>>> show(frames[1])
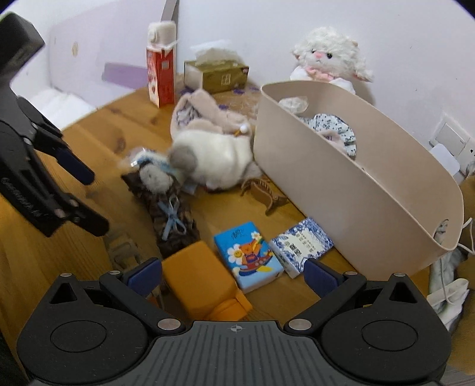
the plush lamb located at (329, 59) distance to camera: 31 cm
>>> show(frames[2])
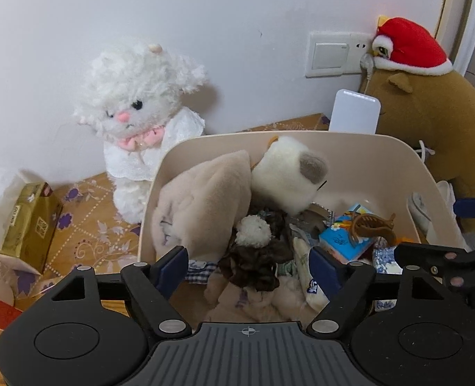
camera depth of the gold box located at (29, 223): 29 cm
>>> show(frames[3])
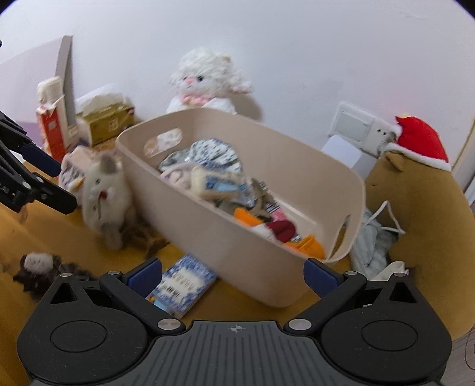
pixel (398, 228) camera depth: 32 cm
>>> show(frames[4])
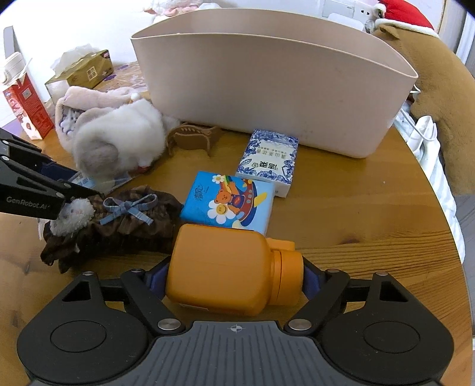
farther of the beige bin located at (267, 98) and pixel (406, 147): pixel (406, 147)
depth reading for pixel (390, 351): 4 cm
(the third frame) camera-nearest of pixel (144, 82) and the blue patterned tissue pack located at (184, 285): the blue patterned tissue pack located at (184, 285)
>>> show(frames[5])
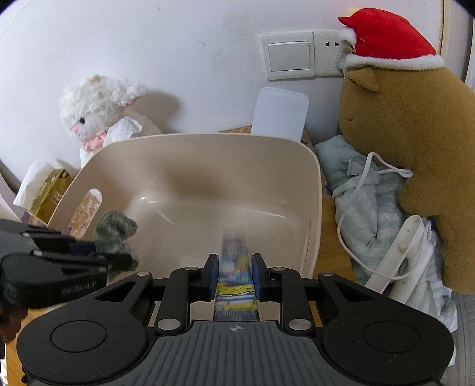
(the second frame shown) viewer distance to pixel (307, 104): 48 cm
